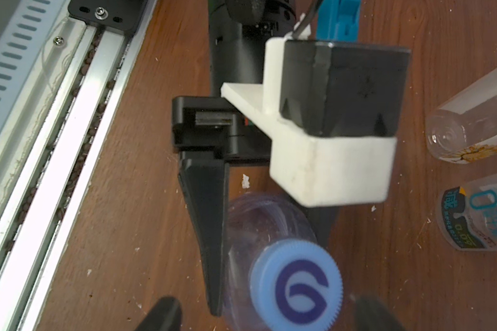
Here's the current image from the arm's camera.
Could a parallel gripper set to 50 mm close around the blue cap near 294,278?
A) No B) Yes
B) Yes
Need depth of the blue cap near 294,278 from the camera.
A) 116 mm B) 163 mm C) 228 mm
A) 116 mm
